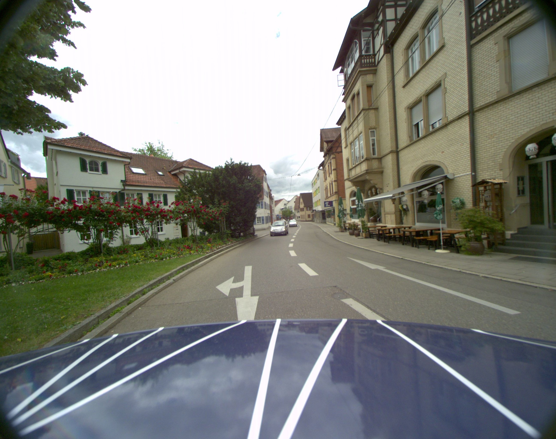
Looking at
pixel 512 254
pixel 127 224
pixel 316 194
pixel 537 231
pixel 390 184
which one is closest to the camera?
pixel 512 254

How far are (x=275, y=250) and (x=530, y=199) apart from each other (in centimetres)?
1028

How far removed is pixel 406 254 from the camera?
7.99 meters

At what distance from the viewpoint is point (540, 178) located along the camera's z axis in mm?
6893

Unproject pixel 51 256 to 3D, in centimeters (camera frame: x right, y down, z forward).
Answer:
(-1799, 277, 1543)

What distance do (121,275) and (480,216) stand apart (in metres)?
11.5

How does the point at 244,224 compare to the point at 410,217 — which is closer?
the point at 410,217

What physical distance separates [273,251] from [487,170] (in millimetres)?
9403

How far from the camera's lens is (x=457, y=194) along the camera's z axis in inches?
321

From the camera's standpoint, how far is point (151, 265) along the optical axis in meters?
6.84

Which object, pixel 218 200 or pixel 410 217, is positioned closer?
pixel 410 217

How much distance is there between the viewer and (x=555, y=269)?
16.5 feet

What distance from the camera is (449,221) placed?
342 inches

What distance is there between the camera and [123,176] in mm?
16500

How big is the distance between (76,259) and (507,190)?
1547 centimetres

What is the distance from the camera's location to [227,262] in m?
8.39

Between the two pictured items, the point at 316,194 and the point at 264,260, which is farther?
the point at 316,194

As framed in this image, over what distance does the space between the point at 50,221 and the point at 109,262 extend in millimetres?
2511

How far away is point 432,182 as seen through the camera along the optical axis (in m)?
8.68

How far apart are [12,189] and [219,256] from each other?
18.7 m

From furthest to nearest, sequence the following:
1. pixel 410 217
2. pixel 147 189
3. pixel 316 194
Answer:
pixel 316 194
pixel 147 189
pixel 410 217

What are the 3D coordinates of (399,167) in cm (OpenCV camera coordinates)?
(733, -329, 1184)

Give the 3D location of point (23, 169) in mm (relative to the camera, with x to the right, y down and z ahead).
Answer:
(-21484, -4340, 16379)
